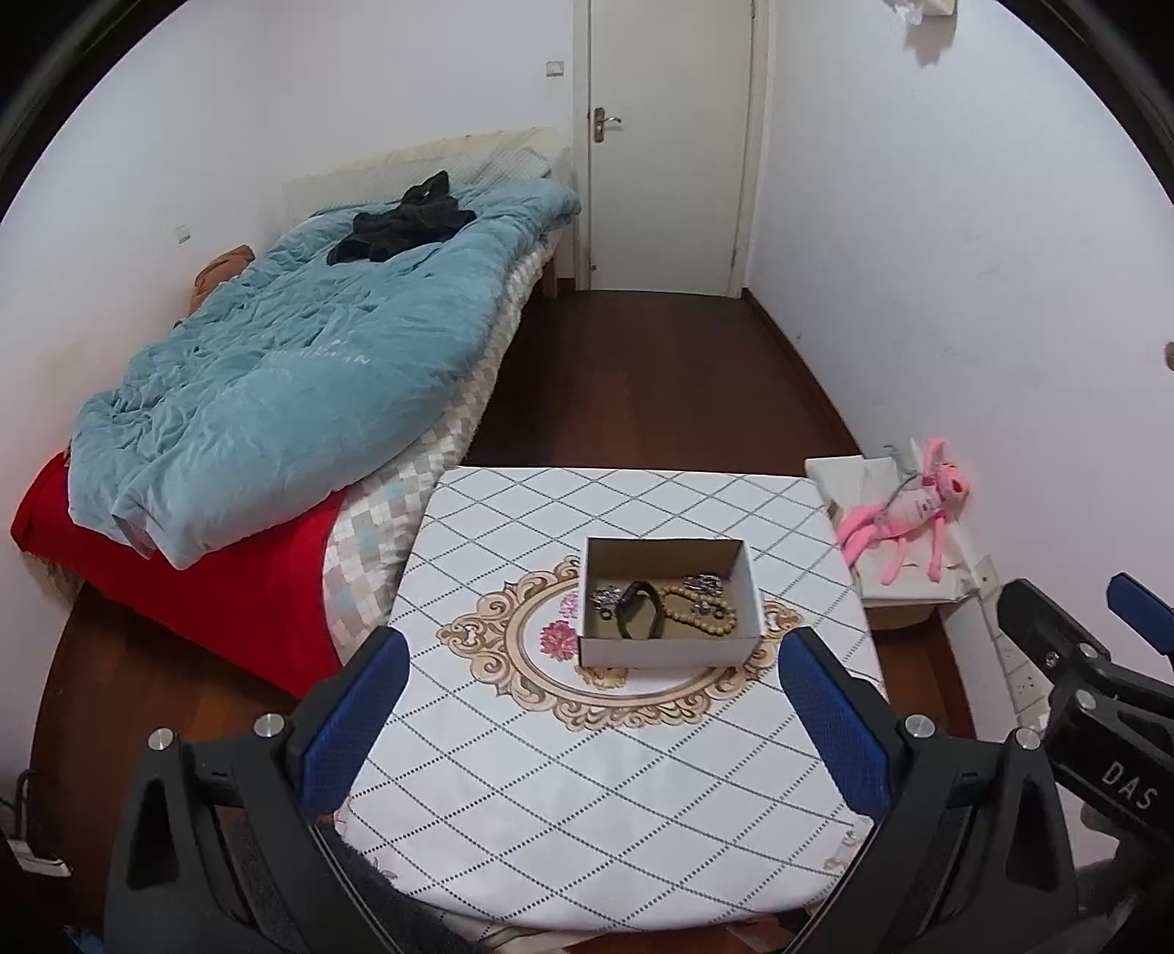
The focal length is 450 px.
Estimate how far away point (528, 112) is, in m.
1.536
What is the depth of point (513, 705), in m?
0.406
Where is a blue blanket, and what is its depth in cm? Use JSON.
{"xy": [307, 369], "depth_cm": 52.8}
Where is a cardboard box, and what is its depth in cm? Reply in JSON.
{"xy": [621, 561], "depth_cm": 49.1}
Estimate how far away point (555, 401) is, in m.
1.534
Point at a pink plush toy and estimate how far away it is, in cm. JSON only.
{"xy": [943, 488], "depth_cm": 75.3}
